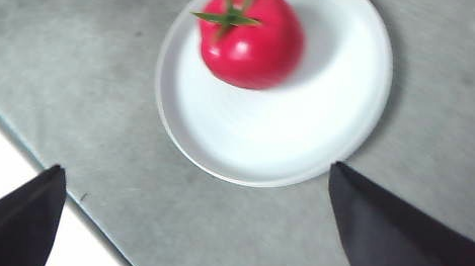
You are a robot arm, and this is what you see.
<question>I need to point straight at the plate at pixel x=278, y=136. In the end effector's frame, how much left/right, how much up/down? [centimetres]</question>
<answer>The gripper should go 6.1 cm right and 10.1 cm down.</answer>
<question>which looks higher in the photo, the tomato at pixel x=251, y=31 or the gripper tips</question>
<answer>The tomato at pixel x=251, y=31 is higher in the photo.</answer>
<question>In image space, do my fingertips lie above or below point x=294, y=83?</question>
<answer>The fingertips appear below point x=294, y=83 in the photo.</answer>
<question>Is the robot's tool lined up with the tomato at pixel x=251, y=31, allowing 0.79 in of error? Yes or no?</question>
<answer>no</answer>
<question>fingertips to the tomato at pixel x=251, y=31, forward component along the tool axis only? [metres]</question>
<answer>Close to 0.199 m.</answer>
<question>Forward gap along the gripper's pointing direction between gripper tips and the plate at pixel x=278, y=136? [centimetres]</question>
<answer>Estimated 20.0 cm.</answer>
